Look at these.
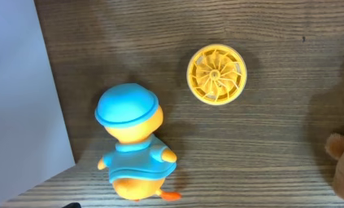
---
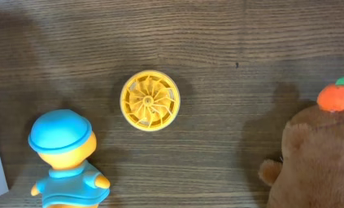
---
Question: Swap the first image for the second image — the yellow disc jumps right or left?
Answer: left

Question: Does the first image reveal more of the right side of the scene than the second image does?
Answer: no

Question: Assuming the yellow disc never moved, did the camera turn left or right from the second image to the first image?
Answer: left

